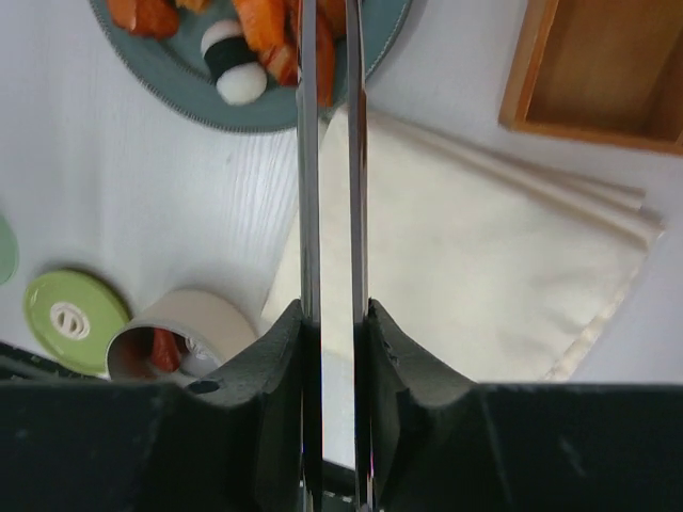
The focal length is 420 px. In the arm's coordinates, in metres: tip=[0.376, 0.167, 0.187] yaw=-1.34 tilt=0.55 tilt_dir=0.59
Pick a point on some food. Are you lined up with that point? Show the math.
Food: at (147, 18)
Going straight down, the gripper lands at: (383, 200)
Offset right in the picture: about -0.150 m
Offset up in the picture: about 0.113 m
Picture right, in the arm's axes = (cos(yaw), sin(yaw)) = (cos(-1.34), sin(-1.34)) = (0.229, -0.973)
Picture up, in the arm's axes = (-sin(yaw), cos(yaw)) = (0.973, 0.229)
Move = offset right * picture right + offset up * picture up = -0.150 * (0.229, -0.973) + 0.113 * (0.973, 0.229) = (0.076, 0.172) m
New position = tip + move = (0.376, 0.167) + (0.076, 0.172) = (0.452, 0.339) m
Distance to move = sqrt(0.076^2 + 0.172^2) = 0.188 m
Lined up (within 0.02 m)? 0.188 >= 0.02, so no
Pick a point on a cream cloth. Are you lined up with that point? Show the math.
Cream cloth: at (506, 260)
Going straight down, the gripper lands at: (383, 200)
Offset right in the picture: about 0.087 m
Offset up in the picture: about -0.037 m
Picture right, in the arm's axes = (cos(yaw), sin(yaw)) = (cos(-1.34), sin(-1.34)) = (0.229, -0.973)
Picture up, in the arm's axes = (-sin(yaw), cos(yaw)) = (0.973, 0.229)
Move = offset right * picture right + offset up * picture up = 0.087 * (0.229, -0.973) + (-0.037) * (0.973, 0.229) = (-0.016, -0.093) m
New position = tip + move = (0.376, 0.167) + (-0.016, -0.093) = (0.360, 0.074) m
Distance to move = sqrt((-0.016)^2 + (-0.093)^2) = 0.094 m
Lined up (within 0.02 m)? 0.094 >= 0.02, so no
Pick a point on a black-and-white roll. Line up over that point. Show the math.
Black-and-white roll: at (240, 79)
Going straight down, the gripper lands at: (383, 200)
Offset right in the picture: about -0.090 m
Offset up in the picture: about 0.078 m
Picture right, in the arm's axes = (cos(yaw), sin(yaw)) = (cos(-1.34), sin(-1.34)) = (0.229, -0.973)
Picture up, in the arm's axes = (-sin(yaw), cos(yaw)) = (0.973, 0.229)
Move = offset right * picture right + offset up * picture up = -0.090 * (0.229, -0.973) + 0.078 * (0.973, 0.229) = (0.055, 0.105) m
New position = tip + move = (0.376, 0.167) + (0.055, 0.105) = (0.431, 0.272) m
Distance to move = sqrt(0.055^2 + 0.105^2) = 0.119 m
Lined up before moving (within 0.02 m)? 0.119 >= 0.02, so no
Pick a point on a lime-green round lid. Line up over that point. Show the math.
Lime-green round lid: at (75, 314)
Going straight down, the gripper lands at: (383, 200)
Offset right in the picture: about -0.296 m
Offset up in the picture: about -0.132 m
Picture right, in the arm's axes = (cos(yaw), sin(yaw)) = (cos(-1.34), sin(-1.34)) = (0.229, -0.973)
Picture up, in the arm's axes = (-sin(yaw), cos(yaw)) = (0.973, 0.229)
Move = offset right * picture right + offset up * picture up = -0.296 * (0.229, -0.973) + (-0.132) * (0.973, 0.229) = (-0.196, 0.258) m
New position = tip + move = (0.376, 0.167) + (-0.196, 0.258) = (0.180, 0.425) m
Distance to move = sqrt((-0.196)^2 + 0.258^2) = 0.324 m
Lined up before moving (within 0.02 m)? 0.324 >= 0.02, so no
